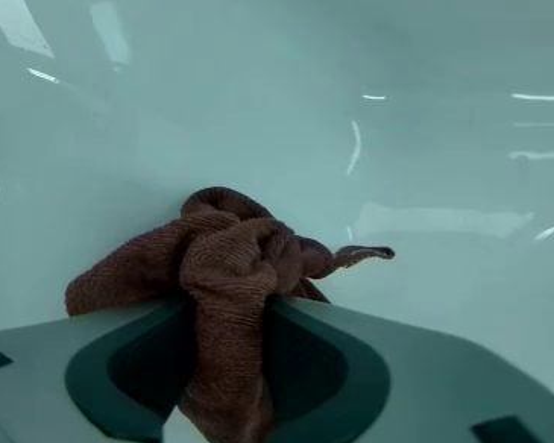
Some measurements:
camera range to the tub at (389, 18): 13 cm
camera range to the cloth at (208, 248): 9 cm
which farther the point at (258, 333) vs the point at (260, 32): the point at (260, 32)
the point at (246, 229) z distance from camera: 10 cm
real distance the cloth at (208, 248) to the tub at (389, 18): 21 cm
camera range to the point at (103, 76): 10 cm
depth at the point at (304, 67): 15 cm
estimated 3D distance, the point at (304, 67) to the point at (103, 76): 14 cm
